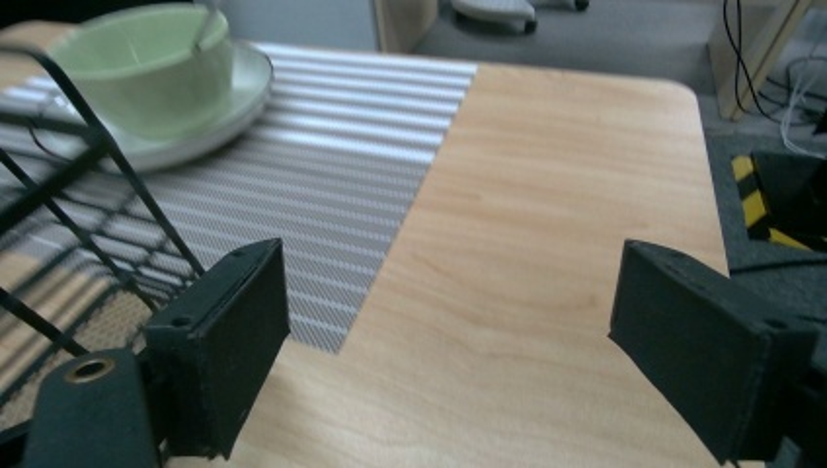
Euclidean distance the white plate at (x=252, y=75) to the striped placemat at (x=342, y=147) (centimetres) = 12
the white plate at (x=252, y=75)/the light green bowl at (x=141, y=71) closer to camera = light green bowl
